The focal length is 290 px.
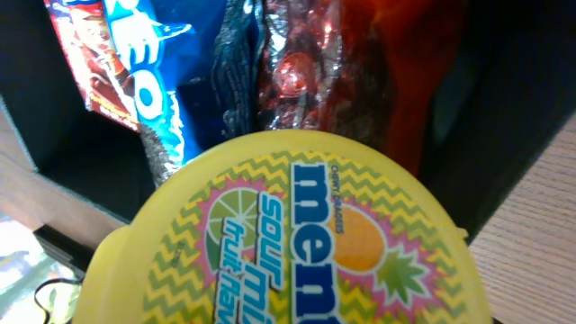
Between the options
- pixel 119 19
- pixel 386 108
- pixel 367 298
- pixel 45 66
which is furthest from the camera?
pixel 45 66

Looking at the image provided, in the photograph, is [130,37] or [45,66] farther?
[45,66]

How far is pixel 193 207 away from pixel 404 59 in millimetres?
80

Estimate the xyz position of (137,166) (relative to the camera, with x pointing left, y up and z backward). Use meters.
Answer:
(0.082, -0.003, -0.161)

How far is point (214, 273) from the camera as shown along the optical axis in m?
0.062

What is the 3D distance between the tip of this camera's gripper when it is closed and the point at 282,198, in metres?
0.035

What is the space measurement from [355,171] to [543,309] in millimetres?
163

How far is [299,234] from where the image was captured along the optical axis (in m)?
0.067

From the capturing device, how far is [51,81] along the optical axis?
0.140m

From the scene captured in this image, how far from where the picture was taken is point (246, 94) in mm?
112

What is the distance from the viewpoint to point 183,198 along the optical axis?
0.071 m

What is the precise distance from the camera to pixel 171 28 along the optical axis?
0.080m

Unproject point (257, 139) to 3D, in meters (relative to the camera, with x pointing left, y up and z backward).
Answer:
(0.008, 0.006, -0.081)

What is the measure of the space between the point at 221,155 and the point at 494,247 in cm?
15.1

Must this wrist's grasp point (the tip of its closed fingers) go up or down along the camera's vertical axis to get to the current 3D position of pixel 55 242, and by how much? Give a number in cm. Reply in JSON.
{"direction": "down", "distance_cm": 9.9}

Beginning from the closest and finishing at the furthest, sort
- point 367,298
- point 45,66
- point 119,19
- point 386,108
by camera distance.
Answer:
point 367,298
point 119,19
point 386,108
point 45,66

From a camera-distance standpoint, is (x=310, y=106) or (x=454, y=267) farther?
(x=310, y=106)

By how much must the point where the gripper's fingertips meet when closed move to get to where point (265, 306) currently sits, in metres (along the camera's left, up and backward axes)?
(0.004, 0.005, 0.035)

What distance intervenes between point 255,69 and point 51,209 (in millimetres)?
481

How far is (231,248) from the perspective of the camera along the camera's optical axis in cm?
6.5

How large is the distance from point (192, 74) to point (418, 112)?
0.078m

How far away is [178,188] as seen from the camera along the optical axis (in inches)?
2.87

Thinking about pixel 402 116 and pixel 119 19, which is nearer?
pixel 119 19

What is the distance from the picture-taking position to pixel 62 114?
0.149 metres

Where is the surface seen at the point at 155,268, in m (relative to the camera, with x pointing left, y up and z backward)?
(0.028, -0.023, -0.062)

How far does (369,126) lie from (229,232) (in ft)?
0.213

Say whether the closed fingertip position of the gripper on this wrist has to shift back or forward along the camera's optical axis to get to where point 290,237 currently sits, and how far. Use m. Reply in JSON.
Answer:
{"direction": "back", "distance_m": 0.028}
